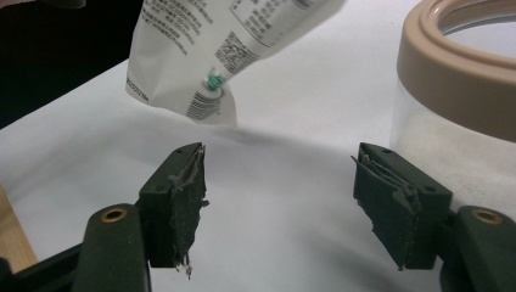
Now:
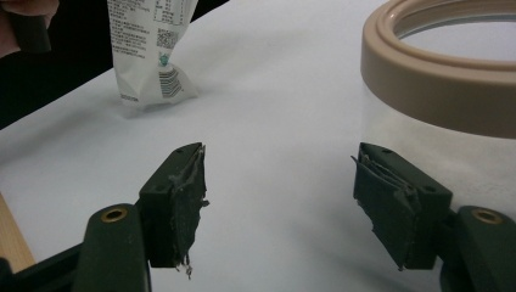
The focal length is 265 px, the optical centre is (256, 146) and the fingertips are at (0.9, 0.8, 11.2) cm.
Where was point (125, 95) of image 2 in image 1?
[134, 84]
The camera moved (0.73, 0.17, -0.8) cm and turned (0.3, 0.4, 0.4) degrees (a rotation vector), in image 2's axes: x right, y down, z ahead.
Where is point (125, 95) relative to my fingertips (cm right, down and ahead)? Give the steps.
Match in image 1: (134, 84)
Lens distortion: small
With the camera's turn undone = (134, 84) rotated by (-0.3, -0.4, -0.4) degrees = (131, 86)
Disparity in y = 86 - 95 = -9 px, too small to triangulate
Estimated depth ≈ 26.9 cm
Right of the camera ≈ -13.4 cm
Down from the camera ≈ -5.3 cm
Offset = (right, down, depth) - fingertips = (-13.4, -5.3, 26.9) - (0.9, 0.8, 11.2) = (-14.3, -6.1, 15.7) cm
Between the fingers? no
